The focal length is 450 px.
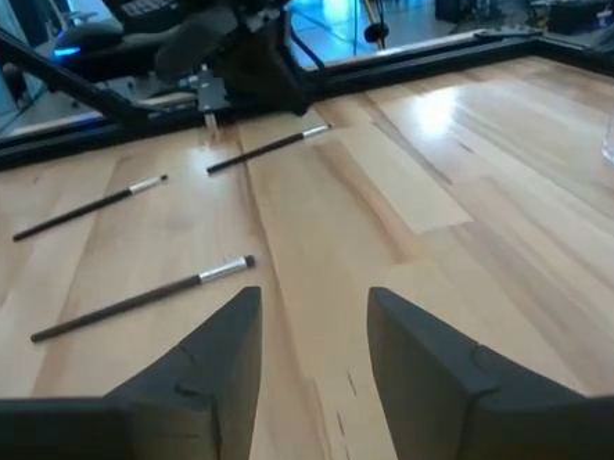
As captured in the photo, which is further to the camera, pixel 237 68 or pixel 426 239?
pixel 237 68

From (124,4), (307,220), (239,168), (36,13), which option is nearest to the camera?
(307,220)

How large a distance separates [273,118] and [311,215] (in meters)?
0.22

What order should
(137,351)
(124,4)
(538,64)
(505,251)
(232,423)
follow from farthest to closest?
(124,4) > (538,64) > (505,251) > (137,351) > (232,423)

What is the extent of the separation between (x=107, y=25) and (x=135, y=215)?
604mm

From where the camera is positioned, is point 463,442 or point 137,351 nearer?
point 463,442

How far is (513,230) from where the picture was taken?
287mm

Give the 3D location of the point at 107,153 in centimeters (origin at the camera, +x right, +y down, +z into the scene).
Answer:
(-23.1, -8.9, 50.4)

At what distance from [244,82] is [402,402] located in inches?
12.25

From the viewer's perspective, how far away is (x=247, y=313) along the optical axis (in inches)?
3.42

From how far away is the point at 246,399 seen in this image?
0.08 meters

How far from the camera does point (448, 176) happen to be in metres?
0.35

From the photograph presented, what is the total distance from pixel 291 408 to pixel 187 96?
472mm

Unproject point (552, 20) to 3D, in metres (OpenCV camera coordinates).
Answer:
(1.774, -1.524, 3.365)

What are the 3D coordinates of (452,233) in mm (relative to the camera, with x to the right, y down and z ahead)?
(92, 2, 294)

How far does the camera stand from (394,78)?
1.840ft

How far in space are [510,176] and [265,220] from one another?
0.18 meters

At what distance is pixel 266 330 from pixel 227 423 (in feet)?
0.60

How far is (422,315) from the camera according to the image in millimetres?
91

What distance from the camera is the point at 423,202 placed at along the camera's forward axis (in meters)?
0.33

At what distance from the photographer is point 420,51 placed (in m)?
0.61

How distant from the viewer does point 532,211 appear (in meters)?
0.30

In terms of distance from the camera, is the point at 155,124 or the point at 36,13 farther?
the point at 36,13
